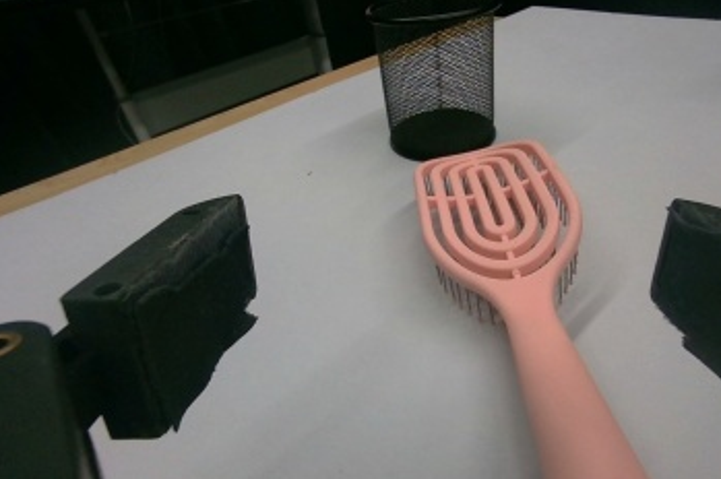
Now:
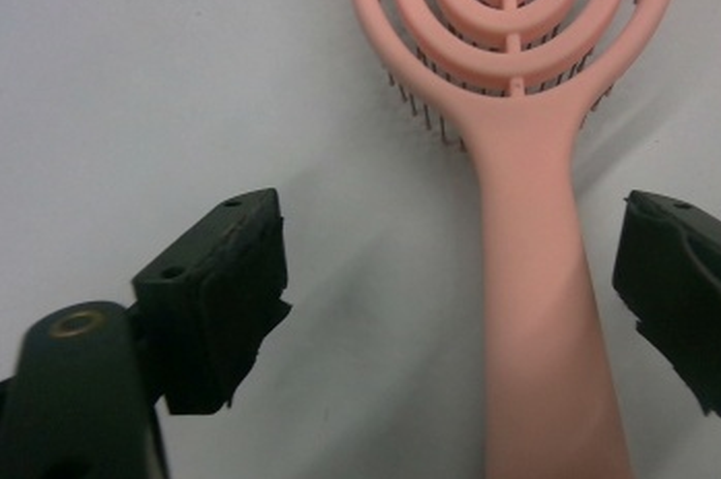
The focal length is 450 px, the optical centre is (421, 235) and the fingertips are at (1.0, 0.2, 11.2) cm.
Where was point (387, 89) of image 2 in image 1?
[443, 297]
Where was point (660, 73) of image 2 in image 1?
[602, 275]
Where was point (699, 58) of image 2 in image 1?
[623, 267]
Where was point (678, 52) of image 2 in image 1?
[609, 265]
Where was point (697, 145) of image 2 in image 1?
[637, 309]
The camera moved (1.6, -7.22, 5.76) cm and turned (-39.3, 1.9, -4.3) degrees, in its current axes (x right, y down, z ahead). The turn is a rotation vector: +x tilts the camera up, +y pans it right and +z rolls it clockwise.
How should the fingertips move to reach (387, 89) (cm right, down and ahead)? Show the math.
Match in image 1: (443, 297)
Lens distortion: small
With the camera's turn undone = (443, 297) rotated by (39.3, -1.9, 4.3) degrees = (438, -39)
Parallax in y = -39 - 89 = -128 px
Pixels from centre = -39 - 235 = -274 px
Depth = (focal length · move down - pixels from centre · move ahead) / parallax = (450 · (-7.22) - (-274) · 5.76) / (-128) = (-3249 - (-1578.24)) / (-128) = -1670.76 / (-128) = 13.1 cm
Right of the camera = (x - centre x) · depth / focal length = (387 - 421) · 13.1 / 450 = -1.0 cm
Down from the camera = (y - centre y) · depth / focal length = (89 - 235) · 13.1 / 450 = -4.3 cm
Offset = (right, down, depth) - fingertips = (-1.0, -4.3, 13.1) - (1.0, 0.2, 11.2) = (-2.0, -4.5, 1.9) cm
Is that point where the fingertips would close? no
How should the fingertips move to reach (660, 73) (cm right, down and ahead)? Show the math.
Match in image 1: (602, 275)
Lens distortion: small
With the camera's turn undone = (602, 275) rotated by (39.3, -1.9, 4.3) degrees = (626, -51)
Parallax in y = -51 - 73 = -124 px
Pixels from centre = -51 - 235 = -286 px
Depth = (focal length · move down - pixels from centre · move ahead) / parallax = (450 · (-7.22) - (-286) · 5.76) / (-124) = (-3249 - (-1647.36)) / (-124) = -1601.64 / (-124) = 12.9 cm
Right of the camera = (x - centre x) · depth / focal length = (660 - 421) · 12.9 / 450 = 6.9 cm
Down from the camera = (y - centre y) · depth / focal length = (73 - 235) · 12.9 / 450 = -4.6 cm
Offset = (right, down, depth) - fingertips = (6.9, -4.6, 12.9) - (1.0, 0.2, 11.2) = (5.9, -4.8, 1.7) cm
Is that point where the fingertips would close? no
